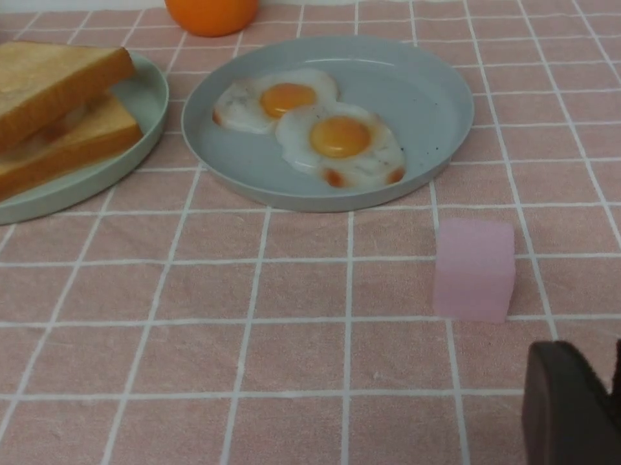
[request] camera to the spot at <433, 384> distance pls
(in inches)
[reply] 9.9 inches.
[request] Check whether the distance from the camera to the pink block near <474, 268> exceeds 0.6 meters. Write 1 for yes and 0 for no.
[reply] 0
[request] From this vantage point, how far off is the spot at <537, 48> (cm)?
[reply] 45.2 centimeters.
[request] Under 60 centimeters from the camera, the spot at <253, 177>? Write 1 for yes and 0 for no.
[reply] 1
